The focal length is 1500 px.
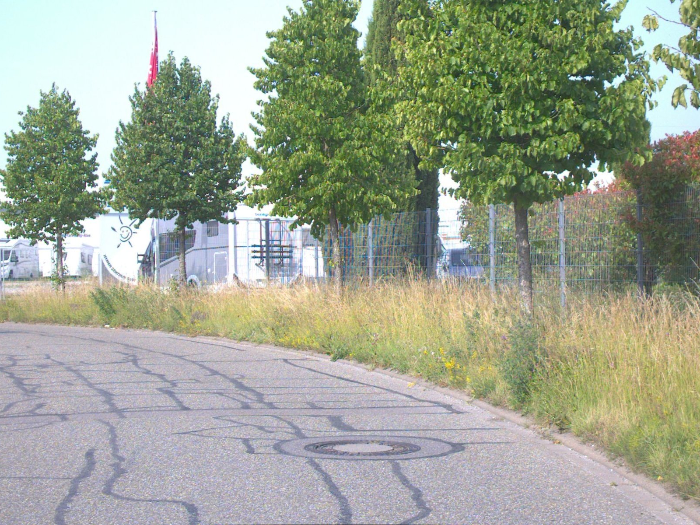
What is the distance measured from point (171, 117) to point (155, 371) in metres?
13.1

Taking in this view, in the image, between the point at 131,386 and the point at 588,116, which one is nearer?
the point at 588,116

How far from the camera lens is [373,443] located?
458 inches

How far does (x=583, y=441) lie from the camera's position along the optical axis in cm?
1122

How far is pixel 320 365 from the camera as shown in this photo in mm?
19404

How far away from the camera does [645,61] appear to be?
1640 cm

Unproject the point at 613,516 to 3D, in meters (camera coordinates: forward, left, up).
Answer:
(8.41, -1.47, -1.41)

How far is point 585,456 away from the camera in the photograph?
35.4 ft

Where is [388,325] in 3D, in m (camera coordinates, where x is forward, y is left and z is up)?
(19.85, -0.51, -0.83)

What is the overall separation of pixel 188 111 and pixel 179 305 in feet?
13.0

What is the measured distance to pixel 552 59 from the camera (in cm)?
1511

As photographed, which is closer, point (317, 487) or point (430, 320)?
point (317, 487)

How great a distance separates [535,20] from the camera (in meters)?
15.5

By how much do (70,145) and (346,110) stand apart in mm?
15346

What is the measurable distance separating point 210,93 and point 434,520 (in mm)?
23628

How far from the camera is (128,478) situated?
31.5 ft

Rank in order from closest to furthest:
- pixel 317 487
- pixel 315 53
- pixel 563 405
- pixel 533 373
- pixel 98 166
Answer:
pixel 317 487 → pixel 563 405 → pixel 533 373 → pixel 315 53 → pixel 98 166

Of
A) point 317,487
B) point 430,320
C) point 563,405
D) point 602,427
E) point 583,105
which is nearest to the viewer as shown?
point 317,487

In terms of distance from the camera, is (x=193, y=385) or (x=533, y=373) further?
(x=193, y=385)

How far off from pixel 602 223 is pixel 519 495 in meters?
14.5

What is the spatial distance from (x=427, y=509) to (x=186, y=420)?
15.1 ft

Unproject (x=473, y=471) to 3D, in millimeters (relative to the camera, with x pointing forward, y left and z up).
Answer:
(10038, -824, -1388)

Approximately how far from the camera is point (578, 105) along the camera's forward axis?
49.2 ft
